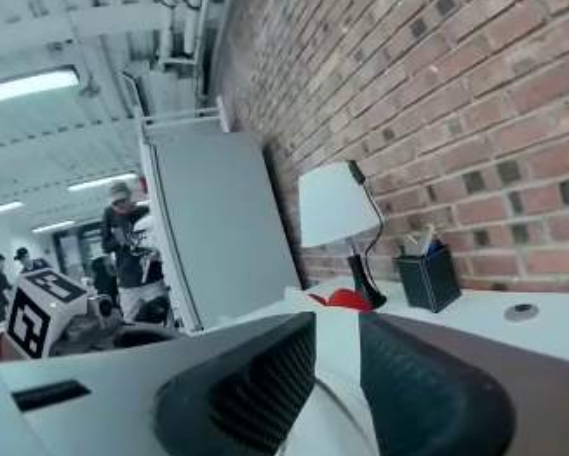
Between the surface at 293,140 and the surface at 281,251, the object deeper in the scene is the surface at 281,251.
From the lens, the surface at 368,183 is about 73.4 cm away.
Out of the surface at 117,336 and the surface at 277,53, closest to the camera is the surface at 117,336.
